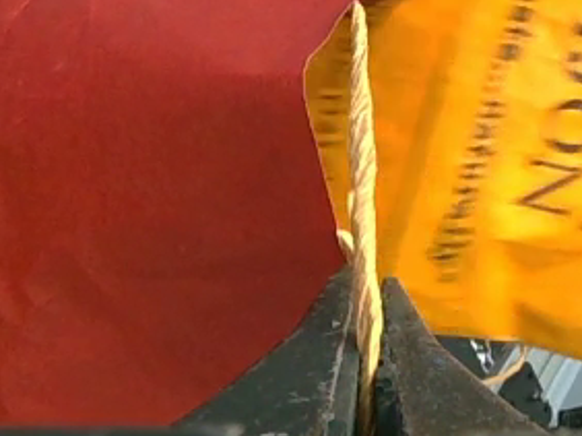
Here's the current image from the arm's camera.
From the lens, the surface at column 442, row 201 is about 8.1 inches away.
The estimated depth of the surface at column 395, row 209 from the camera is 8.2 inches.
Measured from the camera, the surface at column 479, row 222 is 8.0 inches away.
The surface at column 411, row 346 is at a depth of 4.0 inches.
